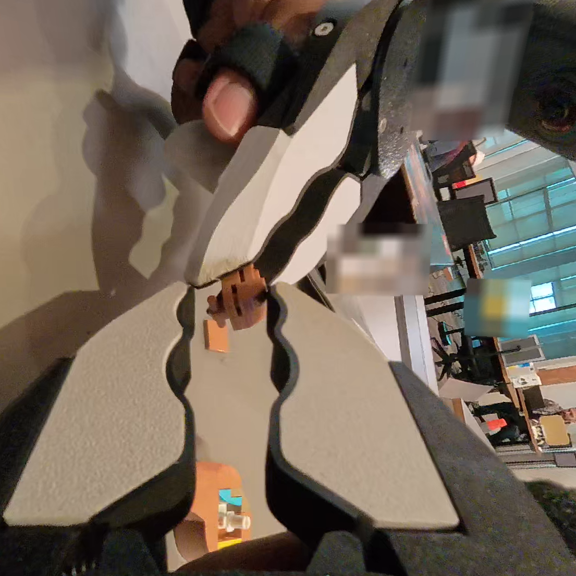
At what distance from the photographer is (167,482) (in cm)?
6.5

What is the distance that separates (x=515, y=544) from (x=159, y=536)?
56 millimetres

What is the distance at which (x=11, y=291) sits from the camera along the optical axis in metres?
0.127

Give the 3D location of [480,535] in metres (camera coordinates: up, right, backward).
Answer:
(-0.037, 0.028, -0.064)

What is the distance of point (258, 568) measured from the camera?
125 millimetres

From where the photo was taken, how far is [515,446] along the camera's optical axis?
502.9cm

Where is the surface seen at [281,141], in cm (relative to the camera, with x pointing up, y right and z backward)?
(4.5, -0.4, -13.8)

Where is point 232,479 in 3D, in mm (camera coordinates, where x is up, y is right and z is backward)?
(-82, -25, -171)

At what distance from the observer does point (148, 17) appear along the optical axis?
254mm

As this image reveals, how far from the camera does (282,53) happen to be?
0.492 feet

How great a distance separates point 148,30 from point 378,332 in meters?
0.371

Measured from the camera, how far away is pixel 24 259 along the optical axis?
13.4cm

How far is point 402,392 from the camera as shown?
0.089 metres

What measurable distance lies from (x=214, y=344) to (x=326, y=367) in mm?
129

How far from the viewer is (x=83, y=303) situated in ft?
0.494
